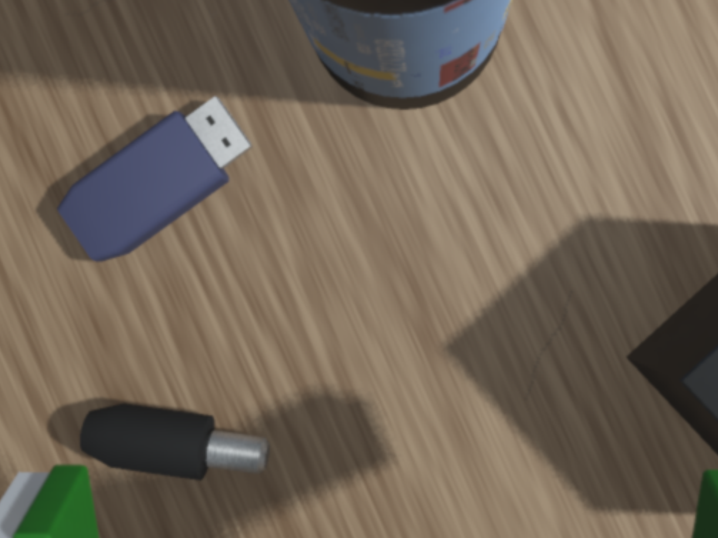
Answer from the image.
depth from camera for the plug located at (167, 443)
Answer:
Looks like 0.192 m.
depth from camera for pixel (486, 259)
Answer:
Looks like 0.201 m.
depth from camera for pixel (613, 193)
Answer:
Looks like 0.199 m.
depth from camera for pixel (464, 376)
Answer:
Looks like 0.201 m.
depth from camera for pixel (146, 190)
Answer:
Looks like 0.197 m.
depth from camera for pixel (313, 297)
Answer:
Looks like 0.204 m.
